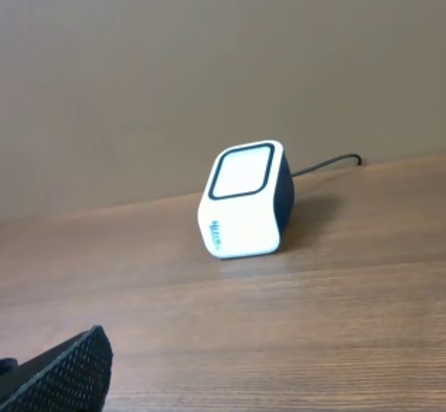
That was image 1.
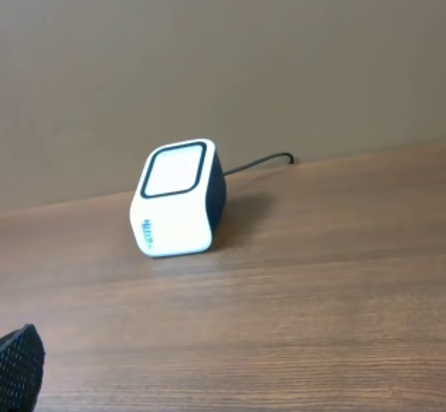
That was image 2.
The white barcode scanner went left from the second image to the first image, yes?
No.
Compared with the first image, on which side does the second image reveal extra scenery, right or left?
Right.
